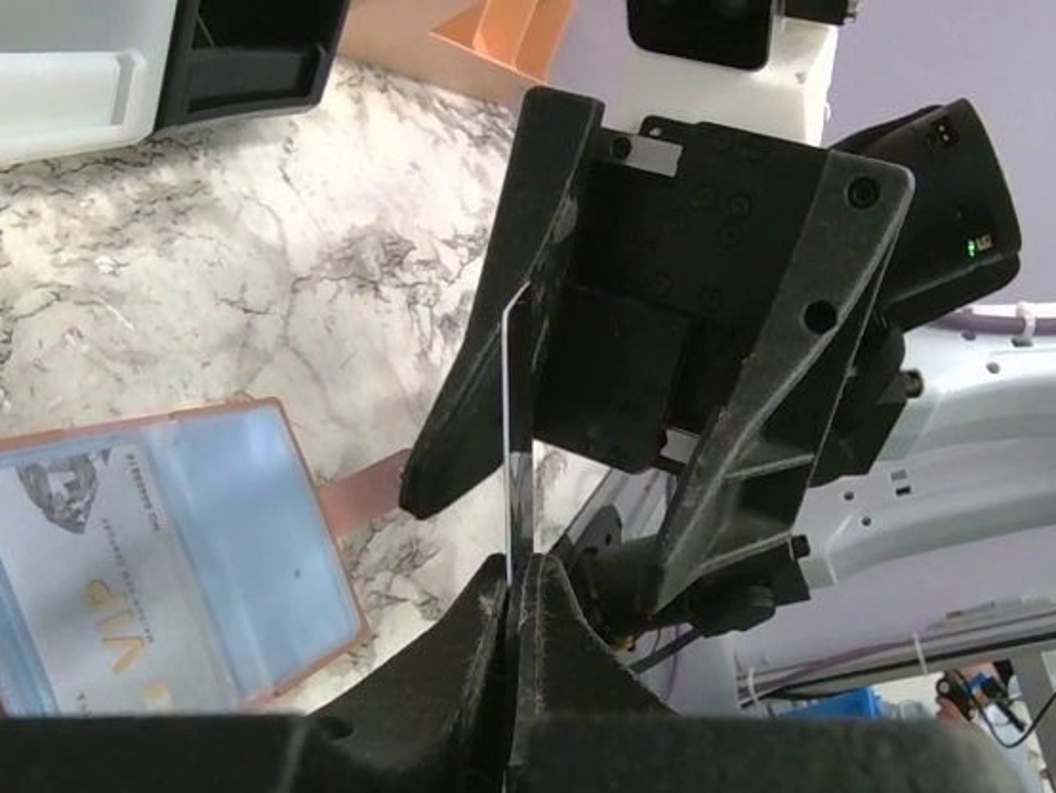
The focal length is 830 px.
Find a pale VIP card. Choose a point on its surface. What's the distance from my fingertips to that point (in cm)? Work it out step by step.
Where the fingertips would meet: at (516, 571), depth ~ 14.9 cm
Pale VIP card: at (75, 509), depth ~ 22.8 cm
Ahead = object depth - fingertip depth = 22.8 - 14.9 = 7.9 cm
Right of the fingertips ~ -12.7 cm
Down from the fingertips ~ -0.7 cm
Distance = sqrt(ahead**2 + right**2 + down**2) = sqrt(7.9**2 + (-12.7)**2 + (-0.7)**2) = 15.0 cm
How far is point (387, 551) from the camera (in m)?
0.38
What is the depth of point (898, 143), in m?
0.27
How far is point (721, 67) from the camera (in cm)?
22.8
